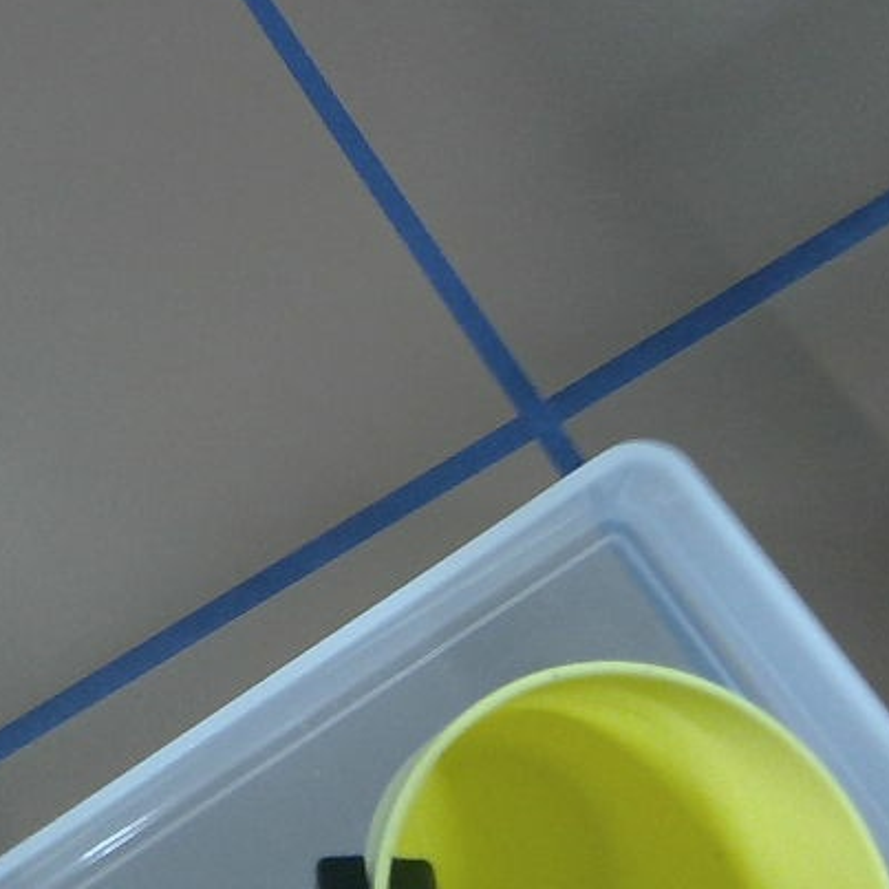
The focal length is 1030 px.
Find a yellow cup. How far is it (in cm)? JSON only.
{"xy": [603, 773], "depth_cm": 22.6}
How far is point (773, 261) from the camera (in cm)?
34.0
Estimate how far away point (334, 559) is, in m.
0.348
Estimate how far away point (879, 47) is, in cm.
35.0
